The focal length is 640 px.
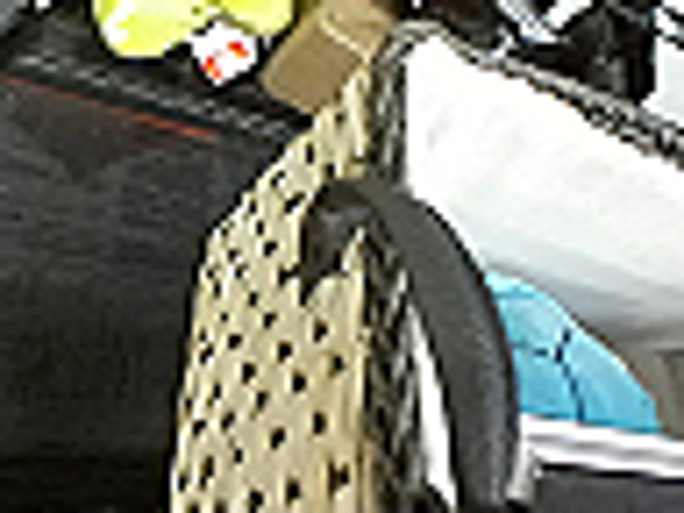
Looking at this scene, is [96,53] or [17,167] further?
[17,167]

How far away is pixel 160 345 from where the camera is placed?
2.765 ft

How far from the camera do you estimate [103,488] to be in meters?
0.762

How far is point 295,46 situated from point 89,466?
547 millimetres

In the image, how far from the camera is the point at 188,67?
28.84 inches

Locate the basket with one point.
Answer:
[281,409]

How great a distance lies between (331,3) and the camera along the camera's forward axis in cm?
68.1

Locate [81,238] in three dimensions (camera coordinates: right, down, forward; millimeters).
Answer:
(-335, -23, 818)

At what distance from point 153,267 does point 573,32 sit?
0.674 m

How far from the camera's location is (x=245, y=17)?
2.272ft

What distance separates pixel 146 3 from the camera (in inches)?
24.59

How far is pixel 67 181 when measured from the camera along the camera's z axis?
82.6 centimetres

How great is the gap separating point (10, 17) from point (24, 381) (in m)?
0.408

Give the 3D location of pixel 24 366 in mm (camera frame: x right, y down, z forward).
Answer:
(-373, 130, 747)

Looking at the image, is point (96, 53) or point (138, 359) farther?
point (138, 359)

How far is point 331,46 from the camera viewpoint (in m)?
0.684

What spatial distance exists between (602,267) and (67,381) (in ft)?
2.089
